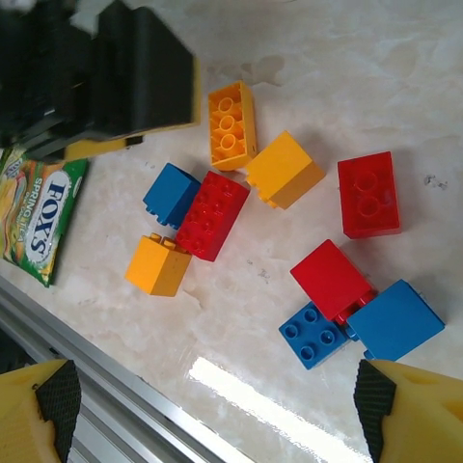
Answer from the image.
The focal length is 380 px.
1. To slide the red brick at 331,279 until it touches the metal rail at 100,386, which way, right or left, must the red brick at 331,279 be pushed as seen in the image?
left
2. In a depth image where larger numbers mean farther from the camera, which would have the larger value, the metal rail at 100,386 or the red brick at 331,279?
the metal rail
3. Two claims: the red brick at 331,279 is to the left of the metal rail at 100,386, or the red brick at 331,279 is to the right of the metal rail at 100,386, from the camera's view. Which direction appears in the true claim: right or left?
right
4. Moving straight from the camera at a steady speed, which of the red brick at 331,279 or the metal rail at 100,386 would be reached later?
the metal rail
